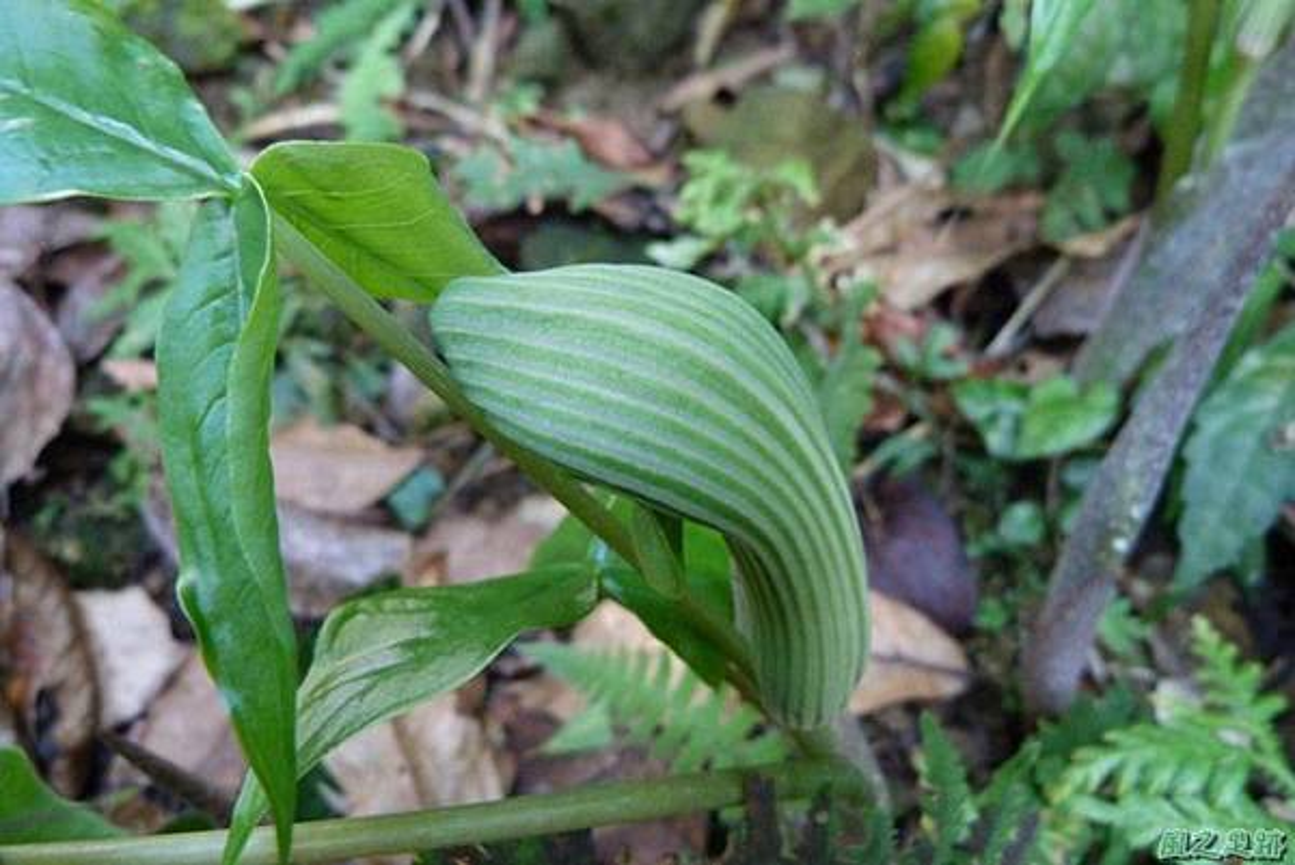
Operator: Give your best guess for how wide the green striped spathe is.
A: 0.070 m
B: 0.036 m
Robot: B: 0.036 m
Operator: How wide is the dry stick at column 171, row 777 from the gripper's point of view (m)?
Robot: 0.006 m
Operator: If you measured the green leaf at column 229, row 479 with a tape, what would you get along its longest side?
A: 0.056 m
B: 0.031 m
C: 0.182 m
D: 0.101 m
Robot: D: 0.101 m
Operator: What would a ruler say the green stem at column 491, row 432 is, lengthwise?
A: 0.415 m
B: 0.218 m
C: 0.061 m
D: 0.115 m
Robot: D: 0.115 m
